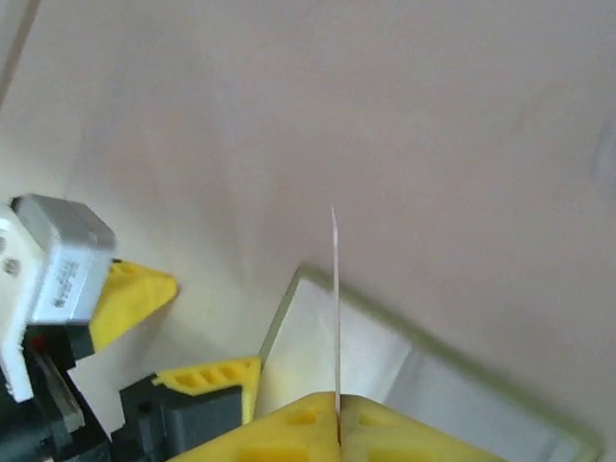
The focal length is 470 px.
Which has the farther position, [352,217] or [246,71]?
[246,71]

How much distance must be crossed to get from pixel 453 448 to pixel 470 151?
0.574ft

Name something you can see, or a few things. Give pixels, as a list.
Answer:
- thin credit card (337, 310)

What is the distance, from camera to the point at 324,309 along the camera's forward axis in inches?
9.65

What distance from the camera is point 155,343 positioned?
1.033ft

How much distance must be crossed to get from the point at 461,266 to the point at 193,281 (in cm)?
17.4

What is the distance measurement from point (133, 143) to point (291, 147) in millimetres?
163

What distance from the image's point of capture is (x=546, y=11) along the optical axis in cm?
21.2

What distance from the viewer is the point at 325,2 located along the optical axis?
0.293 meters

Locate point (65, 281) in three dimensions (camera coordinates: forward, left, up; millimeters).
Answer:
(185, 94, -20)

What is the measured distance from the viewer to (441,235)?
8.57 inches

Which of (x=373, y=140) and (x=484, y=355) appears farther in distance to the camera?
(x=373, y=140)

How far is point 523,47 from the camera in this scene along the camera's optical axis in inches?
8.44

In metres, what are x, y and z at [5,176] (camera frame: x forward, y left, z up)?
(0.503, 0.314, 0.057)

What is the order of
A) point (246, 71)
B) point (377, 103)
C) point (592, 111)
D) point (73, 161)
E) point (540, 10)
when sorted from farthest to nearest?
point (73, 161), point (246, 71), point (377, 103), point (540, 10), point (592, 111)

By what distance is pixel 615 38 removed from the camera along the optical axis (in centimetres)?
19.2

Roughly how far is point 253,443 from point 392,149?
0.638 feet

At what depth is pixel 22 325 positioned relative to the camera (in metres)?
0.182
